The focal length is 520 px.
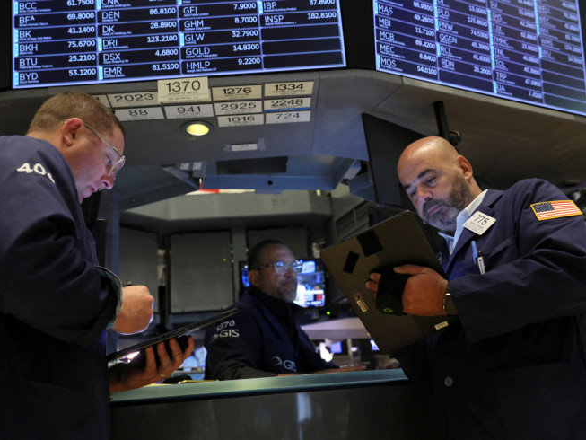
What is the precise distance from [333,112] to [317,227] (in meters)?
3.74

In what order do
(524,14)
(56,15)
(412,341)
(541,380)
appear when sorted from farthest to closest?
1. (524,14)
2. (56,15)
3. (412,341)
4. (541,380)

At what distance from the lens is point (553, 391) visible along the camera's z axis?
1371 millimetres

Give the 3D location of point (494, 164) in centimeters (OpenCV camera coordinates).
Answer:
(133, -36, 348)

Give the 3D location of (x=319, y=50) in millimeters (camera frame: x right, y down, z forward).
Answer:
(128, -805, 2496)

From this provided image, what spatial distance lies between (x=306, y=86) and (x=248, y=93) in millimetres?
280

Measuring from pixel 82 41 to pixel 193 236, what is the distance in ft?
10.2

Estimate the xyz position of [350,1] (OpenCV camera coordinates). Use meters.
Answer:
(0.28, -1.06, 2.56)

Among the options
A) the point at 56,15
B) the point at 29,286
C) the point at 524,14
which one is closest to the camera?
the point at 29,286

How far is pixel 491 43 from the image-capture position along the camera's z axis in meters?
2.89

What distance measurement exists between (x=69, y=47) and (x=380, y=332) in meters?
1.94

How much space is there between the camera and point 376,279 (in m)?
1.52

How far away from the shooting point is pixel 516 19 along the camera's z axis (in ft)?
9.92

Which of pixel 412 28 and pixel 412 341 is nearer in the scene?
pixel 412 341

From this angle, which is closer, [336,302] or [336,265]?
[336,265]

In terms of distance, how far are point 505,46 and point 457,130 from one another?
0.52 meters

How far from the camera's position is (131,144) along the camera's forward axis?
2892mm

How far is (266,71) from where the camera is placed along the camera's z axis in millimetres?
2461

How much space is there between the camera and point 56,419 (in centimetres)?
112

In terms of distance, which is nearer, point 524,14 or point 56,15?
point 56,15

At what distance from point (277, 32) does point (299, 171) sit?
1604 mm

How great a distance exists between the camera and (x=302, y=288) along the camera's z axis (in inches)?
155

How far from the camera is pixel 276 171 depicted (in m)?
3.91
